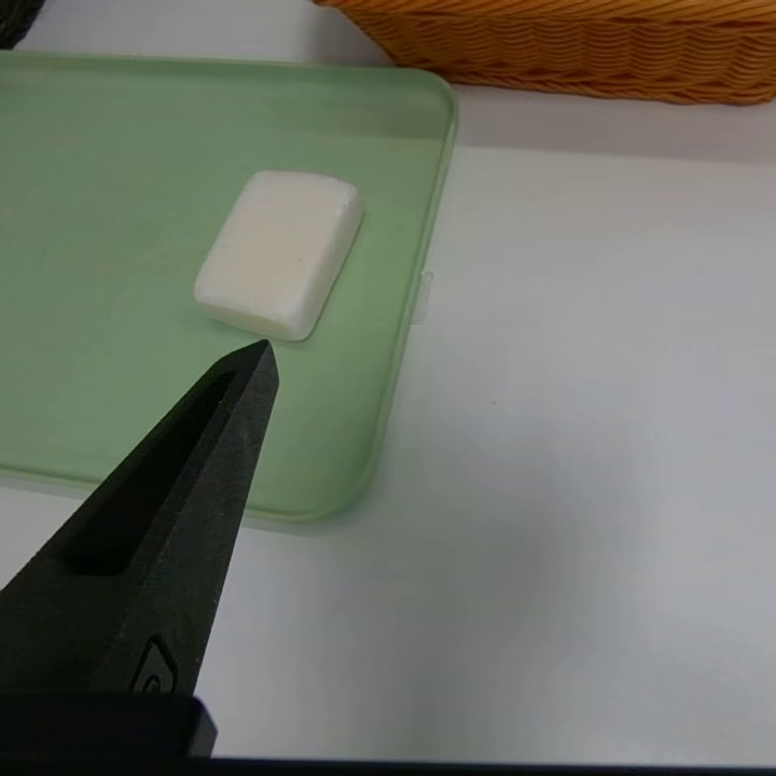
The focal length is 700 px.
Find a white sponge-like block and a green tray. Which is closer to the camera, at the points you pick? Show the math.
White sponge-like block: at (279, 252), depth ≈ 34.1 cm
Green tray: at (1, 259), depth ≈ 39.2 cm
Depths: 34.1 < 39.2
Closer to the camera: white sponge-like block
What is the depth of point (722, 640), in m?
0.277
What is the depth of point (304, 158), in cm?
39.9
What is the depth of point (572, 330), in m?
0.340
